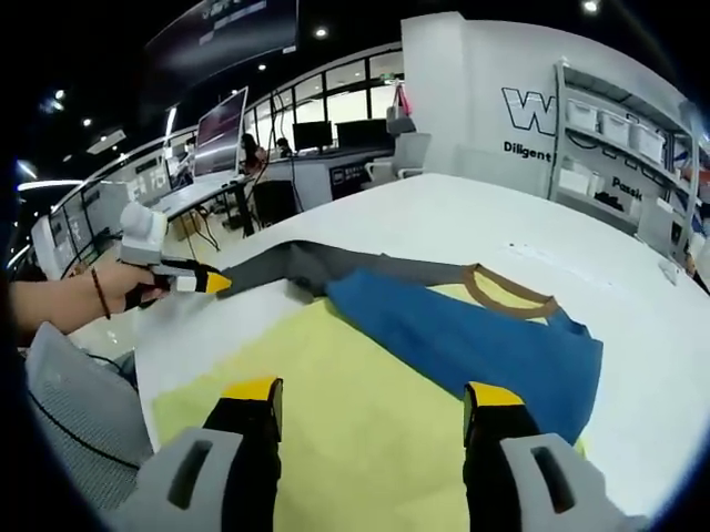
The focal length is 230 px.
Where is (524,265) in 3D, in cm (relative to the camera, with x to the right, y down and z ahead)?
(25.6, -2.0, 32.6)

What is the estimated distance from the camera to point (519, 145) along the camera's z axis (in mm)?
1766

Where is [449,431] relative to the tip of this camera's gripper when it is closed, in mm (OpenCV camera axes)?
(50, 62, 15)

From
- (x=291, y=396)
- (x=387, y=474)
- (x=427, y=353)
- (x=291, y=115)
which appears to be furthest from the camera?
(x=291, y=115)

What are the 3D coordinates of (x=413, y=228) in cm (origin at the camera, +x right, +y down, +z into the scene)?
(8.7, -9.5, 44.8)

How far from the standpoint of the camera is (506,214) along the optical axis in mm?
529

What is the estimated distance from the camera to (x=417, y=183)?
805 mm

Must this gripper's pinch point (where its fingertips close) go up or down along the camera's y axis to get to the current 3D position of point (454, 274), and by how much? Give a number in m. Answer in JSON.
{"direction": "up", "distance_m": 0.059}

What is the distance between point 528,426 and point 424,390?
0.121 m

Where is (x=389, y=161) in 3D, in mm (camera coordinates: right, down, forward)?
(215, -1178, 2163)

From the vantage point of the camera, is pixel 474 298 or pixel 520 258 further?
pixel 520 258

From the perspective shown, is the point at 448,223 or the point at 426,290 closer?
the point at 426,290

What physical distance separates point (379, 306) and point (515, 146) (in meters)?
2.566

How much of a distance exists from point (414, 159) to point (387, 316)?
2111mm

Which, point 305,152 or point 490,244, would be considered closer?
point 490,244

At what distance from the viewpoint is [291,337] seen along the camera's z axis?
0.232 metres

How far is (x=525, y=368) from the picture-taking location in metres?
0.172

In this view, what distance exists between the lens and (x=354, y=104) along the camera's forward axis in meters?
3.109

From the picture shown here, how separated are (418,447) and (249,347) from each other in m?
0.192

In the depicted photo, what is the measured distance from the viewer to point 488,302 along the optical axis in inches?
10.10

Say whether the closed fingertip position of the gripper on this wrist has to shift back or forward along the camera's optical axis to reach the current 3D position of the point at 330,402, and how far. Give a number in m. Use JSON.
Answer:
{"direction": "forward", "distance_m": 0.044}

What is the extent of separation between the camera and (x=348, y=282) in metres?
0.294

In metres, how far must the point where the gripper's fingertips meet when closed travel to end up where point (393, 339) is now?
0.096

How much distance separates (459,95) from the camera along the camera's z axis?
5.613 ft

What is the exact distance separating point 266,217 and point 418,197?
225.5 centimetres

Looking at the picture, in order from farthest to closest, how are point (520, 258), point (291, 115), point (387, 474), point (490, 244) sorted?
point (291, 115) → point (490, 244) → point (520, 258) → point (387, 474)

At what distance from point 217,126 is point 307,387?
0.692 metres
